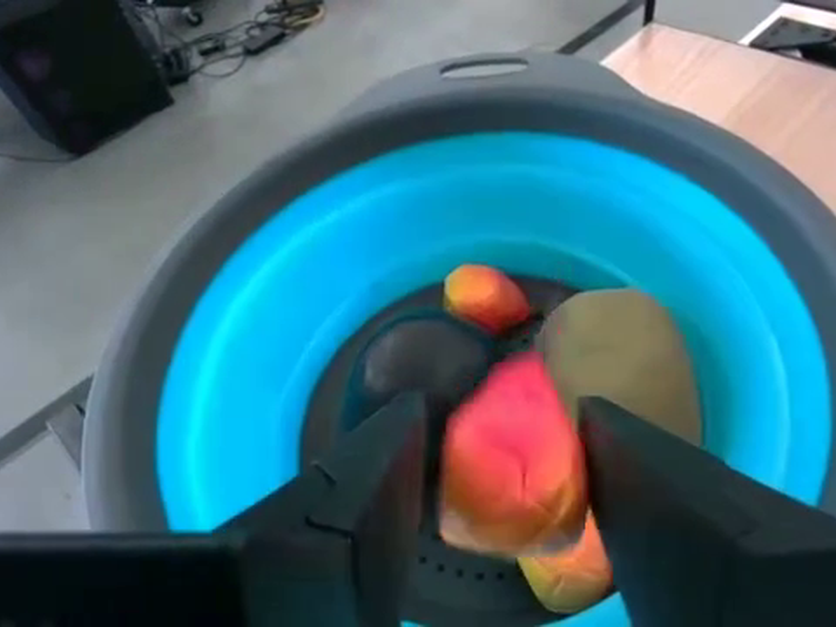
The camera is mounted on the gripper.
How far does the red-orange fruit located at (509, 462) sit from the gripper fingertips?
approx. 0.7 inches
